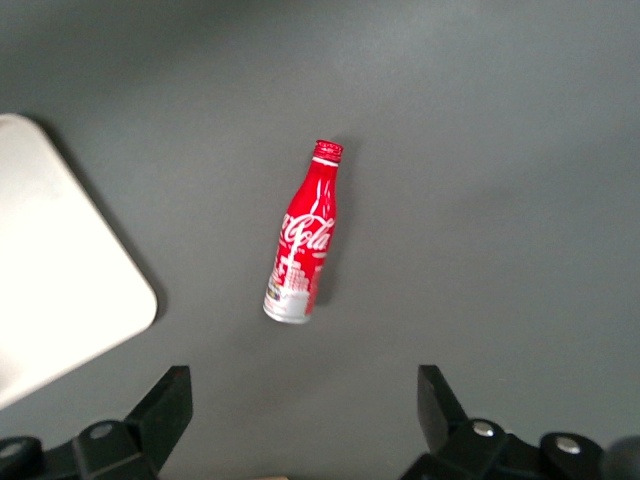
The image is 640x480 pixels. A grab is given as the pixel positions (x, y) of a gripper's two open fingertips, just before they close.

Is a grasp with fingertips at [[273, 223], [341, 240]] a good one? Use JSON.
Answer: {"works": true}

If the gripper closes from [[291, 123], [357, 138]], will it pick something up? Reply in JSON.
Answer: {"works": false, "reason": "slips"}

